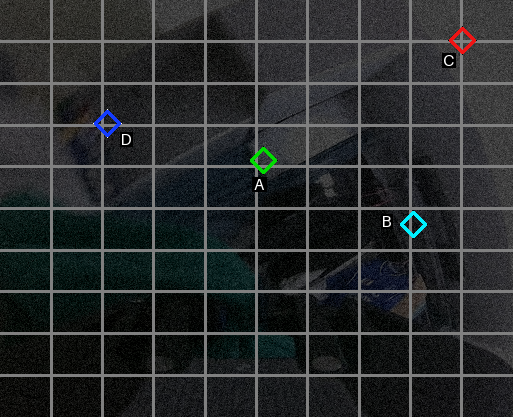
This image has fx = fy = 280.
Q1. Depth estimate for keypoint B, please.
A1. 2.03 m.

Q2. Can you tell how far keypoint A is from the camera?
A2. 2.25 m.

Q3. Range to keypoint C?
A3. 1.05 m.

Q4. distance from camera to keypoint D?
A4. 1.36 m.

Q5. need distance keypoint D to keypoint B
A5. 2.25 m.

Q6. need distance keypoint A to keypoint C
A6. 1.71 m.

